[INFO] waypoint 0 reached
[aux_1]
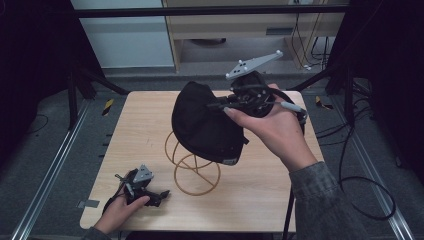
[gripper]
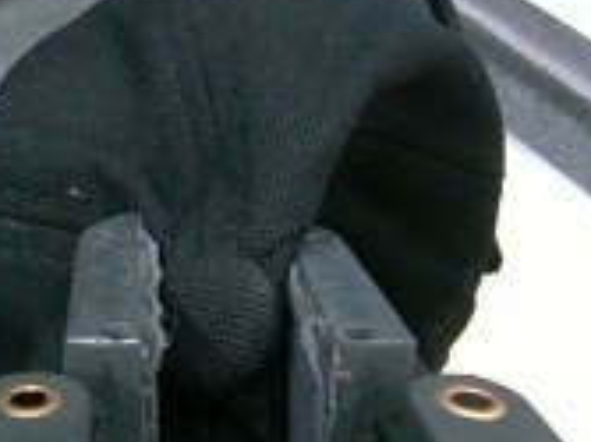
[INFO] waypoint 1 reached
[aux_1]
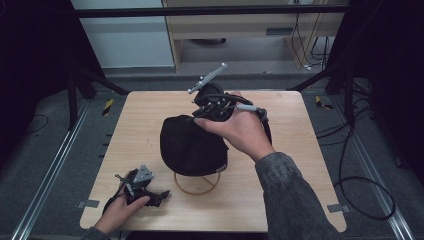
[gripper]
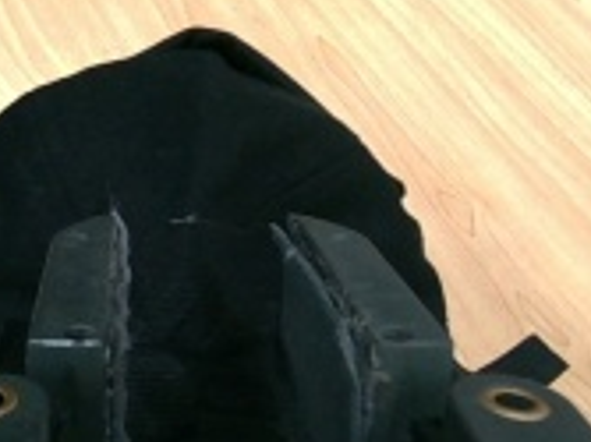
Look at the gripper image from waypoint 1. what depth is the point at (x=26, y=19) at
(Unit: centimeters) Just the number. 47.4
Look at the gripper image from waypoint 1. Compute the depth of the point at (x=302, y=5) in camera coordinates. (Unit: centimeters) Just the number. 51.2
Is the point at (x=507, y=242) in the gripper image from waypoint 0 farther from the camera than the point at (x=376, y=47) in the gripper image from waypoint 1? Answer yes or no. Yes.
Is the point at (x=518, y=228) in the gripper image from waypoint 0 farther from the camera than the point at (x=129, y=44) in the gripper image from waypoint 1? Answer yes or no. Yes.
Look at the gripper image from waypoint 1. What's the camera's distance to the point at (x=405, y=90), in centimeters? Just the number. 49.1
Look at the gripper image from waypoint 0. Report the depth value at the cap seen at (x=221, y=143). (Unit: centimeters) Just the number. 12.0
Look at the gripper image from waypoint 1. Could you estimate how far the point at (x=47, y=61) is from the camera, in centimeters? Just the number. 46.2
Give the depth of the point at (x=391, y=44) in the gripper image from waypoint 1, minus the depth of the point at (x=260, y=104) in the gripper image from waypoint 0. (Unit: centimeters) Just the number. 38.5
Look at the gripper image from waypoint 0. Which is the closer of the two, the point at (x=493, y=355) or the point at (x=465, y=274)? point at (x=465, y=274)
